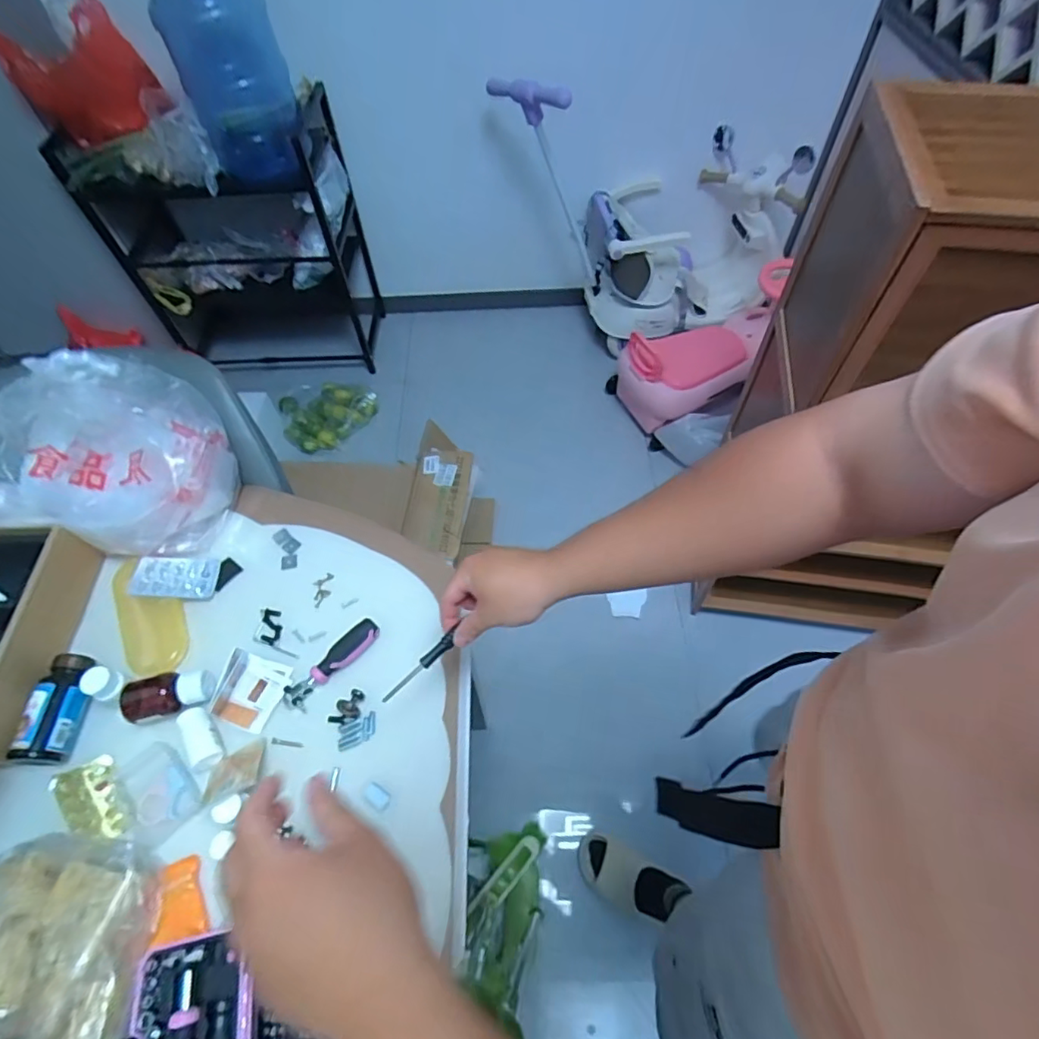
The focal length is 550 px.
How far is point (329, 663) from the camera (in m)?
0.619
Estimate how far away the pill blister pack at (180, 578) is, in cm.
68.2
